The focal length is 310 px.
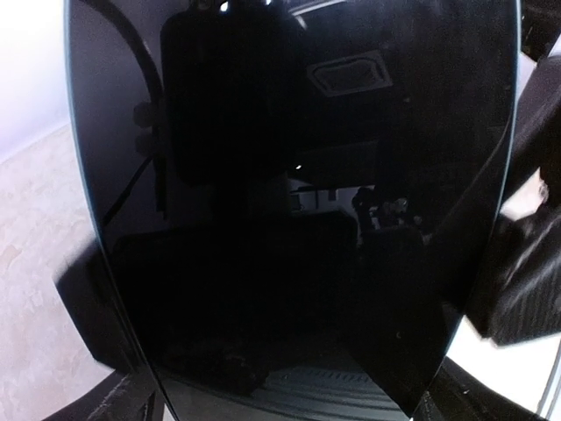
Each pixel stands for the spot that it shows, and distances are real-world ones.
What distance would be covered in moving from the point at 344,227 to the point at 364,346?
32 mm

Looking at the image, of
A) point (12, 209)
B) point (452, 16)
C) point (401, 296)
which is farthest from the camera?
point (12, 209)

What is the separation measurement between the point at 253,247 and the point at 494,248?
0.05 meters

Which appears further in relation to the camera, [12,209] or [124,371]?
[12,209]

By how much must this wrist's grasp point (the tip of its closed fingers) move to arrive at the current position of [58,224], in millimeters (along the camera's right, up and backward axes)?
(-252, 36, -192)

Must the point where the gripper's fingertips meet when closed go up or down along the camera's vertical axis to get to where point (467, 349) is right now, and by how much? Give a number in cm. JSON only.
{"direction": "down", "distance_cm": 8.3}

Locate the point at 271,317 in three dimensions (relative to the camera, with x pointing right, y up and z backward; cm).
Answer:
(-0.2, -2.4, -6.7)

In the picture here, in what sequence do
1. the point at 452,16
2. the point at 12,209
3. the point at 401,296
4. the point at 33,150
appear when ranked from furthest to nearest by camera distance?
the point at 33,150, the point at 12,209, the point at 401,296, the point at 452,16

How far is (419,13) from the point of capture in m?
0.04

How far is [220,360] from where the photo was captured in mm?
75

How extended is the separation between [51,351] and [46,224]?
0.490 ft

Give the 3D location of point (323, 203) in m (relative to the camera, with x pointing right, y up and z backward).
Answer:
(0.008, 0.001, -0.055)

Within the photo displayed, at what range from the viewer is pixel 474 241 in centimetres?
5.3

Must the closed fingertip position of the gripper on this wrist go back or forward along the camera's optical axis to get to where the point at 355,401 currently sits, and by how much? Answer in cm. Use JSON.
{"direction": "back", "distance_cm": 1.8}

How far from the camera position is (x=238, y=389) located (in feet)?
0.26

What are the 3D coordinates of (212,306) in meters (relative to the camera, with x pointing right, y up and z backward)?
(-0.016, -0.022, -0.067)

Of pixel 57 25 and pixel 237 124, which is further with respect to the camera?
pixel 57 25

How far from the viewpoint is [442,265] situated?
0.06 meters

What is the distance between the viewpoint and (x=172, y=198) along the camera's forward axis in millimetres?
57

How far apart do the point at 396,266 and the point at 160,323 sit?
5.8 centimetres

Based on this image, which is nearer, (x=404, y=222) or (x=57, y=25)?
(x=404, y=222)

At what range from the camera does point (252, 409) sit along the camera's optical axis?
83 millimetres

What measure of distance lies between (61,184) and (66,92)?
0.19 metres

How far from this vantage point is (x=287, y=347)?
0.229 feet

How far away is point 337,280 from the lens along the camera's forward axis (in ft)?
0.20

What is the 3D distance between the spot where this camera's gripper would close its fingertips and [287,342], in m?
0.03
